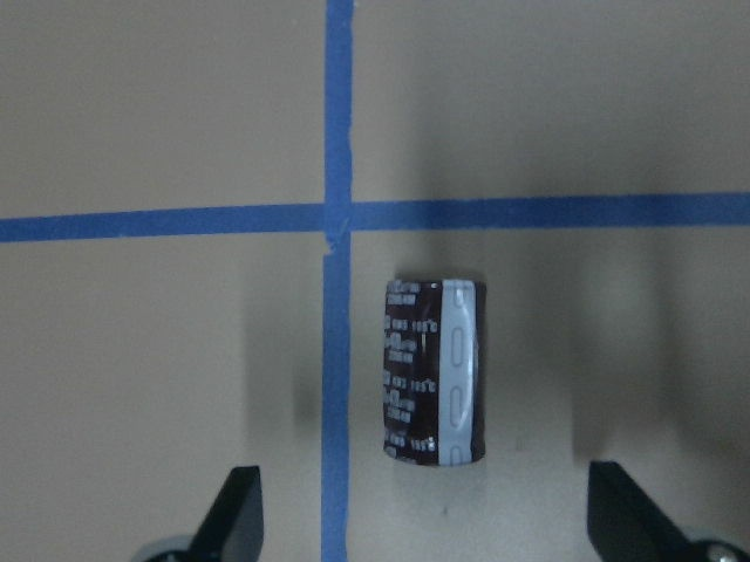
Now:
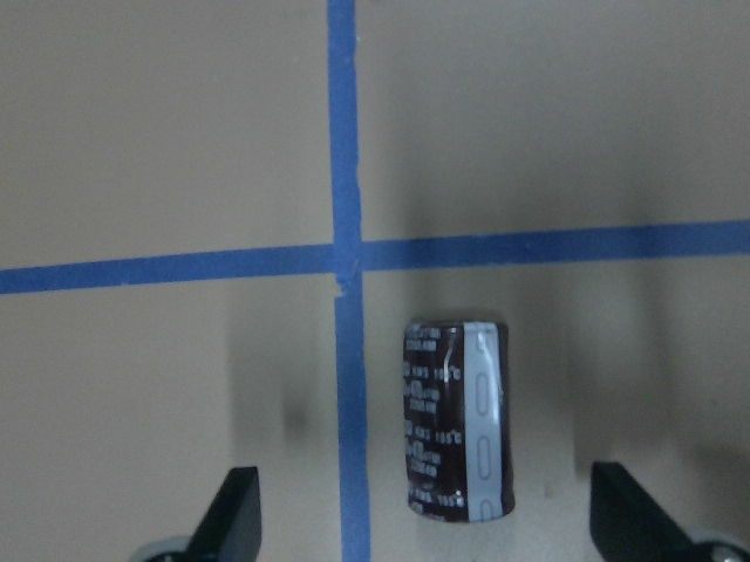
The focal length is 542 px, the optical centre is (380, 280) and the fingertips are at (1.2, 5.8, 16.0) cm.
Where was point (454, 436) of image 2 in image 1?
[429, 385]
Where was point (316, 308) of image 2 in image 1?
[305, 265]
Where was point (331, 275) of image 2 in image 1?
[320, 234]
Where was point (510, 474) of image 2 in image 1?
[481, 425]
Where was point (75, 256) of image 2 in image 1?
[76, 207]
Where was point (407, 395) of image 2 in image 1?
[386, 347]
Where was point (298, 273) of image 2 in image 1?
[289, 230]
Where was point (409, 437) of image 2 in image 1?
[387, 386]
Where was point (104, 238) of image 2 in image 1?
[104, 190]
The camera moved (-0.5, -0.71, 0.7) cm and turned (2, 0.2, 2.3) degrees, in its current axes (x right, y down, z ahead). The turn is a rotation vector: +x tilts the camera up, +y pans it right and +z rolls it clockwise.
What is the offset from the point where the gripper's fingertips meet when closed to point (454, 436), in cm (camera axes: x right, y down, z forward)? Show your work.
In image 1: (429, 385)
Lens distortion: small
With the camera's turn undone = (429, 385) rotated by (-2, -0.2, -2.3) degrees = (432, 403)
Parallax in y = 403 − 436 = -33 px
Pixels from centre = 403 − 280 = 123 px
Depth = (focal length × move down − pixels from centre × move ahead) / parallax = (542 × (-0.71) − 123 × 0.7) / (-33) = (-384.82 − 86.1) / (-33) = -470.92 / (-33) = 14.3 cm
Right of the camera = (x − centre x) × depth / focal length = (454 − 380) × 14.3 / 542 = 2.0 cm
Down from the camera = (y − centre y) × depth / focal length = (436 − 280) × 14.3 / 542 = 4.1 cm
From the fingertips = (right, down, depth) − fingertips = (2.0, 4.1, 14.3) − (1.2, 5.8, 16.0) = (0.8, -1.7, -1.7) cm
Between the fingers? no
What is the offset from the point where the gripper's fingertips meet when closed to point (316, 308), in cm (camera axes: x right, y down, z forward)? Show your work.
In image 1: (305, 265)
Lens distortion: small
With the camera's turn undone = (305, 265) rotated by (-2, -0.2, -2.3) degrees = (303, 287)
Parallax in y = 287 − 308 = -21 px
Pixels from centre = 287 − 280 = 7 px
Depth = (focal length × move down − pixels from centre × move ahead) / parallax = (542 × (-0.71) − 7 × 0.7) / (-21) = (-384.82 − 4.9) / (-21) = -389.72 / (-21) = 18.6 cm
Right of the camera = (x − centre x) × depth / focal length = (316 − 380) × 18.6 / 542 = -2.2 cm
Down from the camera = (y − centre y) × depth / focal length = (308 − 280) × 18.6 / 542 = 1.0 cm
From the fingertips = (right, down, depth) − fingertips = (-2.2, 1.0, 18.6) − (1.2, 5.8, 16.0) = (-3.4, -4.8, 2.6) cm
Between the fingers? no
